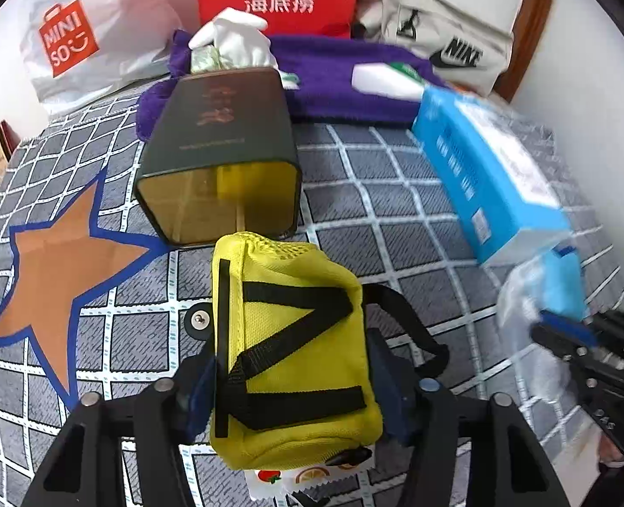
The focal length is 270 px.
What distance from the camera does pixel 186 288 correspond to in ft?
0.446

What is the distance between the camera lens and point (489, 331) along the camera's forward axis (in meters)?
0.143

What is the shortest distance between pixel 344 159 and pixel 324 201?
5.0 cm

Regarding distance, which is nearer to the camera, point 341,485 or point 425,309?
point 341,485

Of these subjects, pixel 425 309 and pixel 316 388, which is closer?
pixel 316 388

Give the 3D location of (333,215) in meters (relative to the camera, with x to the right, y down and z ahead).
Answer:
(0.014, -0.025, 0.173)

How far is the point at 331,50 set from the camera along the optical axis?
31.6 cm

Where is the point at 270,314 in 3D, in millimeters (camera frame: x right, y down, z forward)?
(-17, 25, 106)

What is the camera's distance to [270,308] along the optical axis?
0.108 m

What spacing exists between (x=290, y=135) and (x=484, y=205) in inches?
5.38

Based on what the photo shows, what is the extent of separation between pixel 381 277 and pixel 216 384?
0.357ft

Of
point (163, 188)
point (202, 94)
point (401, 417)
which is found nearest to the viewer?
point (401, 417)

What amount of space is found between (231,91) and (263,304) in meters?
0.126

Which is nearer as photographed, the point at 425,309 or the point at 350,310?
the point at 350,310

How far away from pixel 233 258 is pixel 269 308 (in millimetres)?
28

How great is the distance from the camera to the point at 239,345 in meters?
0.094

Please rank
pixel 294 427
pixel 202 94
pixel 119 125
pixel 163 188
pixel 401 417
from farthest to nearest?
pixel 119 125 → pixel 202 94 → pixel 163 188 → pixel 294 427 → pixel 401 417

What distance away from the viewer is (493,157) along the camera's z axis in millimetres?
149

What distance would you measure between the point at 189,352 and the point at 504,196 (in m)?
0.204

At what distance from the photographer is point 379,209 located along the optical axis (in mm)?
181

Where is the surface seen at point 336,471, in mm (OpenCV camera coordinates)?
(14, 106, 99)

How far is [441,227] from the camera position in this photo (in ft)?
0.596

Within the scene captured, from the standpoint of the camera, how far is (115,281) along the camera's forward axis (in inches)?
5.13
